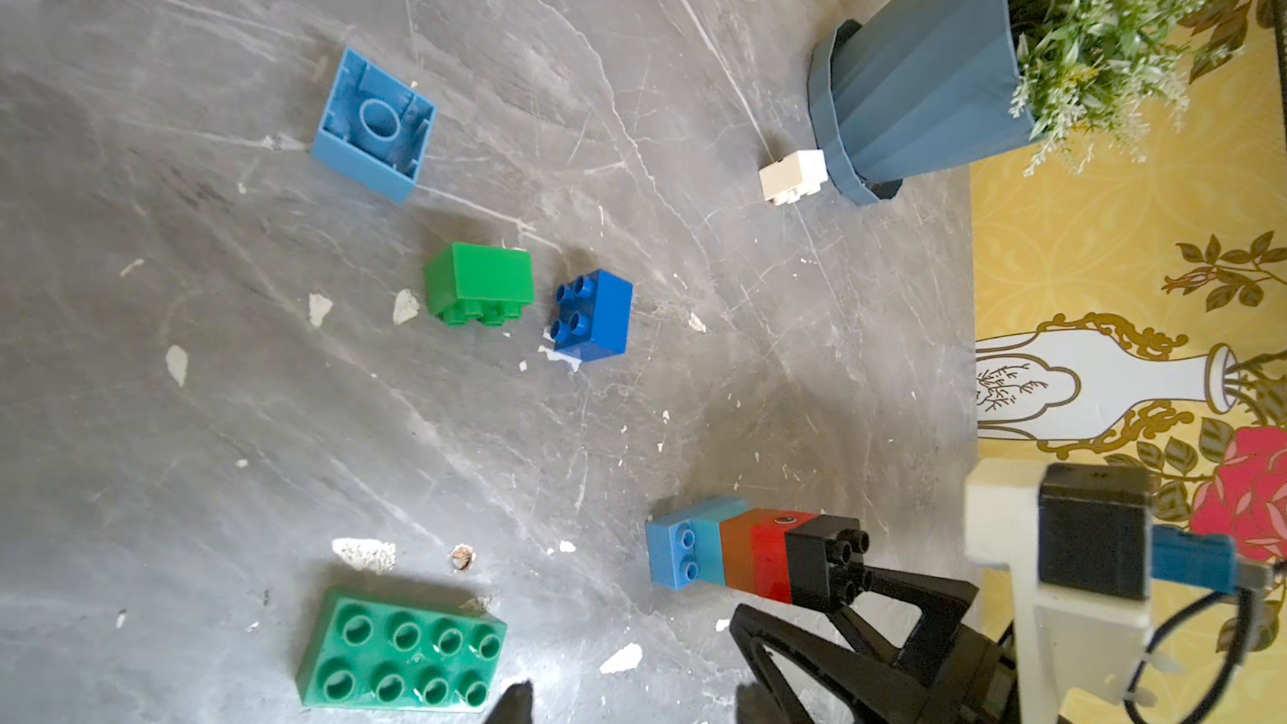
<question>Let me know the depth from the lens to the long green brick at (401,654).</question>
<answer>176mm.</answer>
